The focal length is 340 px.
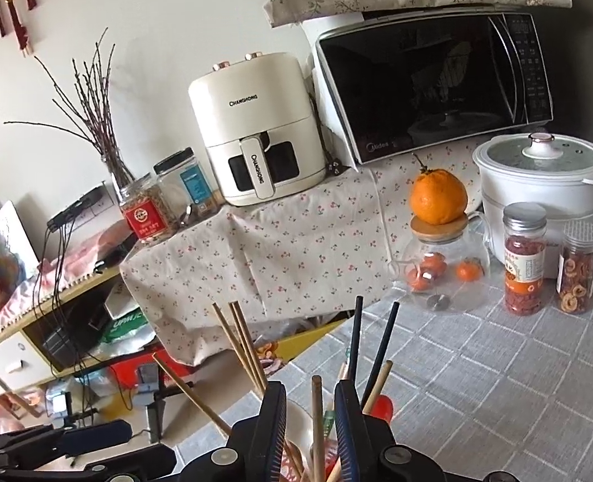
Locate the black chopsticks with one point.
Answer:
(383, 346)

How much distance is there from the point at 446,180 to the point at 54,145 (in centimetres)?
105.7

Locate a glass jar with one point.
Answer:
(443, 268)

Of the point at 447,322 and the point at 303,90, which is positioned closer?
the point at 447,322

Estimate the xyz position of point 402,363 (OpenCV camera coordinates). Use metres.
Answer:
(0.137, 0.155, 0.407)

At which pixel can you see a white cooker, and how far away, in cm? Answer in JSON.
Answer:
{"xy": [543, 179], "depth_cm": 35.2}

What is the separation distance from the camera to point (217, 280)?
0.727 meters

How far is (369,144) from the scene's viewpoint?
0.585m

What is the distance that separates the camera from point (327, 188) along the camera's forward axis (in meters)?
0.671

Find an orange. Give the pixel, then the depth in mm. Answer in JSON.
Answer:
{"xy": [439, 196], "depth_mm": 402}

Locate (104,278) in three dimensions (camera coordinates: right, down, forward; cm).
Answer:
(-46.5, 7.3, 73.3)

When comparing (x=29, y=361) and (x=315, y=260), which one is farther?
(x=29, y=361)

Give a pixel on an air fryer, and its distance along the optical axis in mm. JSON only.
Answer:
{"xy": [254, 129], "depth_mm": 620}

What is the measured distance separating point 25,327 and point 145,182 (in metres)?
0.636

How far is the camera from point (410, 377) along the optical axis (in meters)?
0.381

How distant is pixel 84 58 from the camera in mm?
724

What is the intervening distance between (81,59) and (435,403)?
3.649 feet

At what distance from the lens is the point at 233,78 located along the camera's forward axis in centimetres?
58.3

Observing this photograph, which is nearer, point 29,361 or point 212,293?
point 212,293

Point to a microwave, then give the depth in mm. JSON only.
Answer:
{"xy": [438, 79], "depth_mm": 537}

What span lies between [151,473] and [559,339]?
1.497 feet

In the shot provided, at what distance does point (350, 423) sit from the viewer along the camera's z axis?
86 millimetres

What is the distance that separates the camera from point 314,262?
0.718 metres
